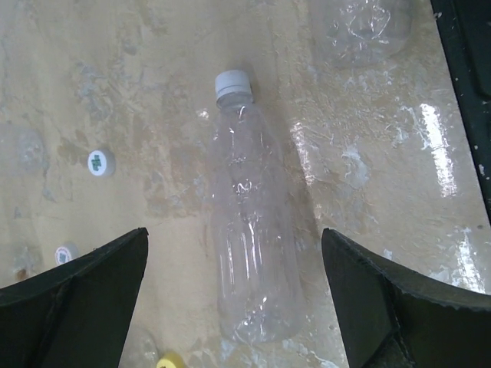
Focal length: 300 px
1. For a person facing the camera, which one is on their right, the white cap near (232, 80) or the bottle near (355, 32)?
The white cap.
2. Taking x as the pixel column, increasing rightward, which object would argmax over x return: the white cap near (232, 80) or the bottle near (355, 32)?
The bottle.
